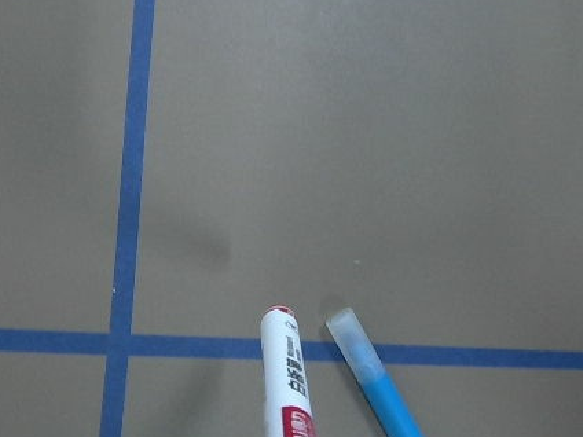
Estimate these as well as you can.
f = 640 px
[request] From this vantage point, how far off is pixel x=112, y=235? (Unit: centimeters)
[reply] 30.1 centimeters from the camera.
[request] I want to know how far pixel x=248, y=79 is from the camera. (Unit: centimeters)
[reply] Depth: 32.5 centimeters.
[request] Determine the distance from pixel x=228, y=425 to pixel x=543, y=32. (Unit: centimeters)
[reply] It comes to 28.5 centimeters.
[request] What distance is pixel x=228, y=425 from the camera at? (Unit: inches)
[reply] 12.3 inches.
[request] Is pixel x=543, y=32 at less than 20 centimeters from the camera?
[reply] No
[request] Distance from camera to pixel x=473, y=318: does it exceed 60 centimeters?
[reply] No
